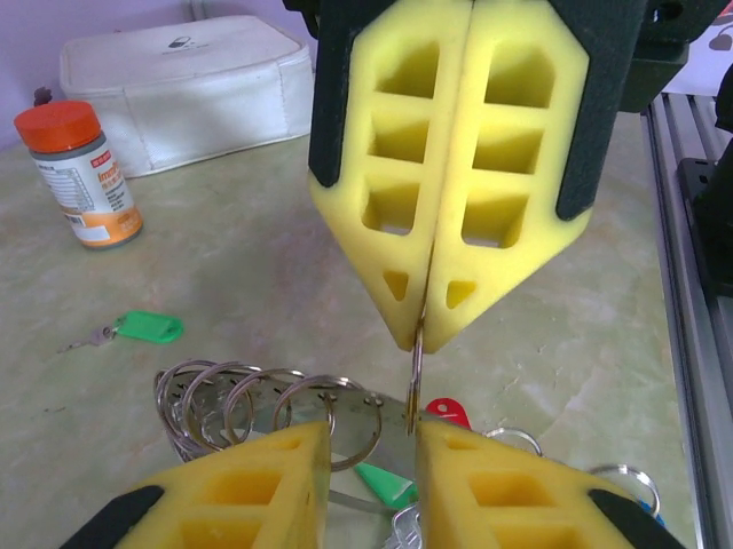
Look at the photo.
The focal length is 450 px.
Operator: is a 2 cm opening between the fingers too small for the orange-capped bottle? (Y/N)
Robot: Y
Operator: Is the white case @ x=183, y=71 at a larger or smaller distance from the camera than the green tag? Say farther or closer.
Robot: Farther
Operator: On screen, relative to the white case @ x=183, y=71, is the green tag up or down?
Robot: Down
